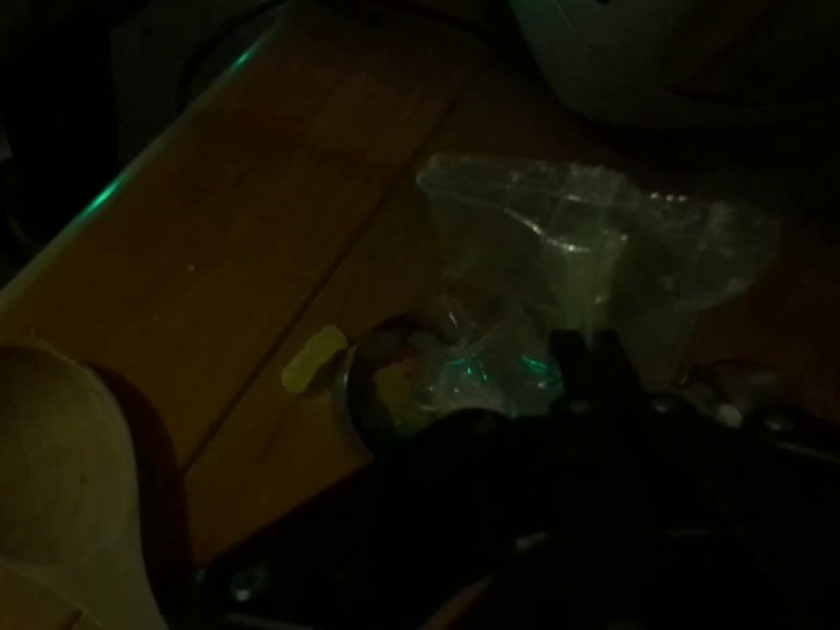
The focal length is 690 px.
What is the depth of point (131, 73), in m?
1.104
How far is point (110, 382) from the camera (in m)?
0.241
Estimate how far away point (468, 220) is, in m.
0.188
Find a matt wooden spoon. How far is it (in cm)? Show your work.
Position in the image: (33, 464)
Opposite edges: (4, 346), (49, 589)
Span in the image = √((49 - 4)² + (589 - 346)²) = 247 px
Physical span ≈ 7.6 cm
Depth = focal length · physical span / span in the image = 690 · 7.6 / 247 = 21.2 cm
